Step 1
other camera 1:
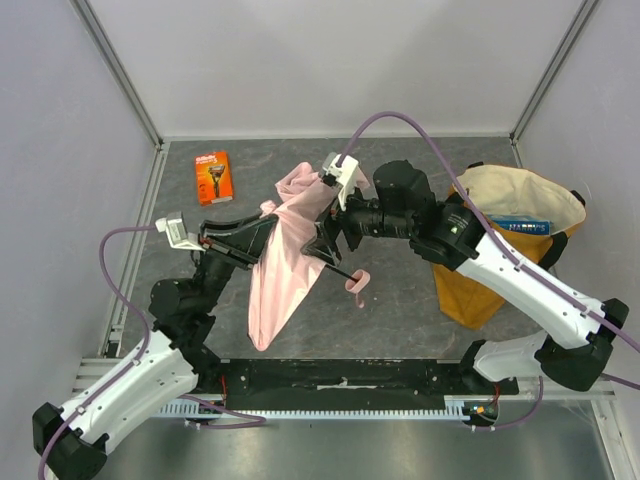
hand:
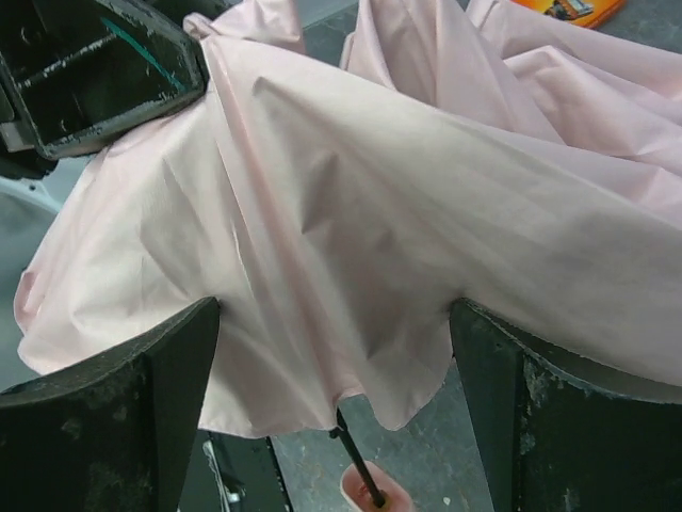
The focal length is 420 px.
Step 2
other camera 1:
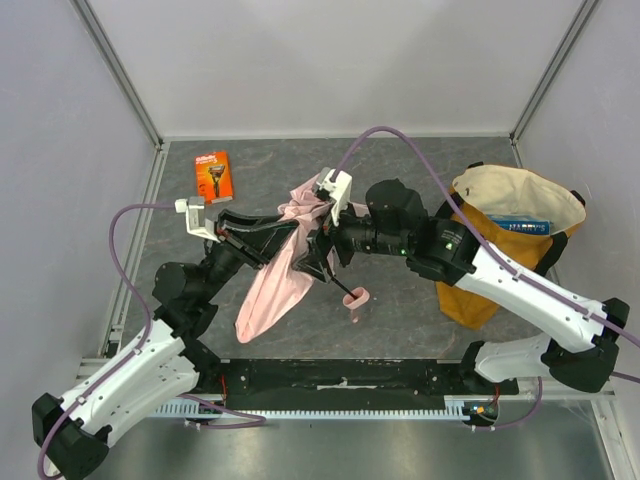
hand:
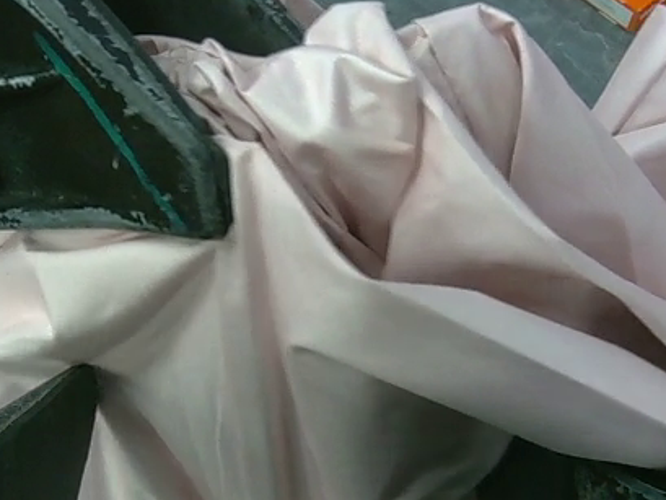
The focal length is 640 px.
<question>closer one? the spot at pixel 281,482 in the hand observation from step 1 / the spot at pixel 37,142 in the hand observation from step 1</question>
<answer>the spot at pixel 37,142 in the hand observation from step 1</answer>
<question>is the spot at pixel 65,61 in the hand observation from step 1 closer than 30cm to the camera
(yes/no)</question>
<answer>yes</answer>
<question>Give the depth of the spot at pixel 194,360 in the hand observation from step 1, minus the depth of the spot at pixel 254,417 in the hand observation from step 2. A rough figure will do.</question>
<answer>2cm</answer>
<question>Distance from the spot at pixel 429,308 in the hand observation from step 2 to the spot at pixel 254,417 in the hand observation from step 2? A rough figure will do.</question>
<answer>4cm</answer>
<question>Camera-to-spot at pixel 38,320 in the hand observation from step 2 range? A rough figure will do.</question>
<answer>12cm</answer>
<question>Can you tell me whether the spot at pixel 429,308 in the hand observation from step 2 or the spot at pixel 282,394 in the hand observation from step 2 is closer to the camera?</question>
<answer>the spot at pixel 429,308 in the hand observation from step 2</answer>
